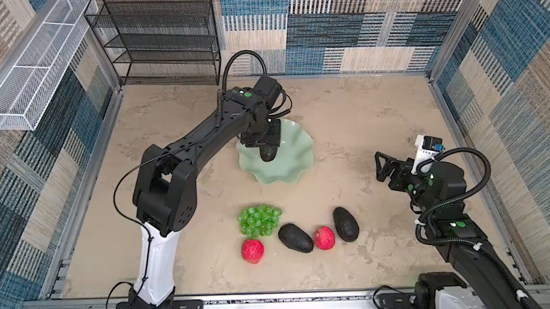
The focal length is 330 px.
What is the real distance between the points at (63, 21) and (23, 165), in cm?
39.7
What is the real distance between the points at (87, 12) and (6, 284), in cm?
66.9
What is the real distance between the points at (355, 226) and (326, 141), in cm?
29.1
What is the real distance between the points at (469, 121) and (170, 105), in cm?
100.0
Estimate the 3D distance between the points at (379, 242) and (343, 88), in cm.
54.5
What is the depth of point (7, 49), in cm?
74.6
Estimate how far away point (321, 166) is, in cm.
99.0
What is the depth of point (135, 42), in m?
1.140
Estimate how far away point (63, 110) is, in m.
0.940
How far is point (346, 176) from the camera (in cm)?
99.5
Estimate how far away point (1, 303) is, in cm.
71.2
